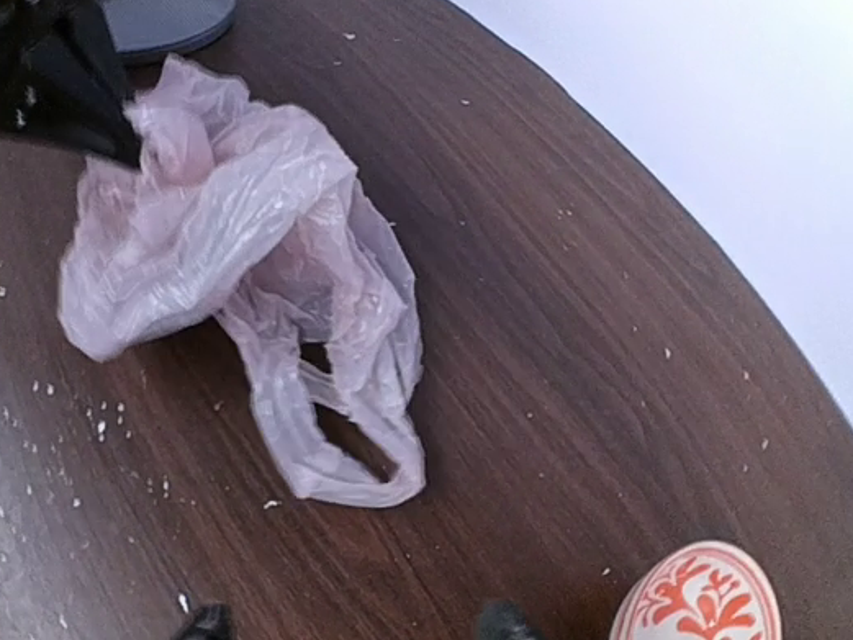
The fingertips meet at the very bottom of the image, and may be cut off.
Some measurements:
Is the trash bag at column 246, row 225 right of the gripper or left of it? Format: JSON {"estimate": "left"}
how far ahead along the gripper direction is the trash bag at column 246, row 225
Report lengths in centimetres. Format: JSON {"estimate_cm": 16.6}
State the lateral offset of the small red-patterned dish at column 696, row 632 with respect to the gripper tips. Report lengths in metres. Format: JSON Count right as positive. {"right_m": 0.199}
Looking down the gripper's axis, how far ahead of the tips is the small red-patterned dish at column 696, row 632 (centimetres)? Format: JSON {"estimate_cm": 9.5}
